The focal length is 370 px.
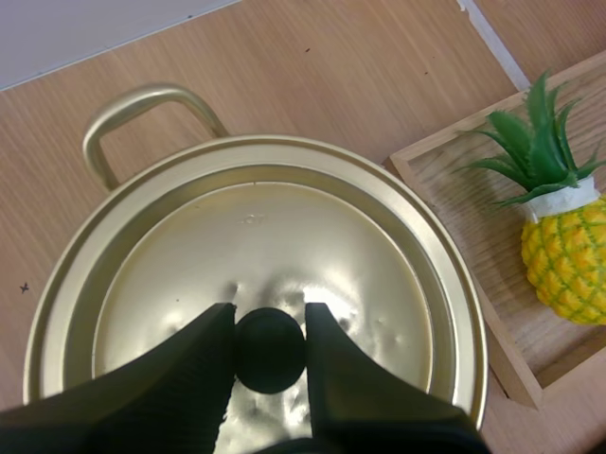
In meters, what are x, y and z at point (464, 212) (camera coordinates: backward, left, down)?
(-0.229, -0.096, -0.009)

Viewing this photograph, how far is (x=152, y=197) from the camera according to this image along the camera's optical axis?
0.479 ft

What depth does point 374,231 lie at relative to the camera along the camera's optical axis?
15.6 cm

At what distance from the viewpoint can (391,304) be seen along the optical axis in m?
0.149

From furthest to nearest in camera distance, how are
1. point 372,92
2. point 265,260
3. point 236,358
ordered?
1. point 372,92
2. point 265,260
3. point 236,358

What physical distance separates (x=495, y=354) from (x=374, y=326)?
10.8 cm

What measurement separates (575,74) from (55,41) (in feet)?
1.090

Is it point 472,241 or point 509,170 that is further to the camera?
point 472,241

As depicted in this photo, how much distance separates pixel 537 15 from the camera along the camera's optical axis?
0.901 ft

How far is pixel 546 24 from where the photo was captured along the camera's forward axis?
0.899ft

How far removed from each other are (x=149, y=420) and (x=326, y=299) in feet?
0.286

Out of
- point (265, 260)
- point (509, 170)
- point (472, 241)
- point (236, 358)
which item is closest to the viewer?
point (236, 358)

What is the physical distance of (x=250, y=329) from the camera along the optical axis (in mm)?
119

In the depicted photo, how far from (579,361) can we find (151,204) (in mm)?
237

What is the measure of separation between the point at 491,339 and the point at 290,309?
0.129m

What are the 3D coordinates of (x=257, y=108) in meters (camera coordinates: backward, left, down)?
(-0.236, 0.034, -0.076)

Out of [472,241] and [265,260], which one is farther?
[472,241]

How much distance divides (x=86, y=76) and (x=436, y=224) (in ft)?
0.739

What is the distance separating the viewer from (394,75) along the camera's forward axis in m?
0.251

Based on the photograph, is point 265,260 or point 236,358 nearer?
point 236,358

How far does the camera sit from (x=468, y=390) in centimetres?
14.2

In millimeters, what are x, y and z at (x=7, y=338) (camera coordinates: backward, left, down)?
(-195, 161, 60)

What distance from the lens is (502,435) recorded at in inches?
8.38
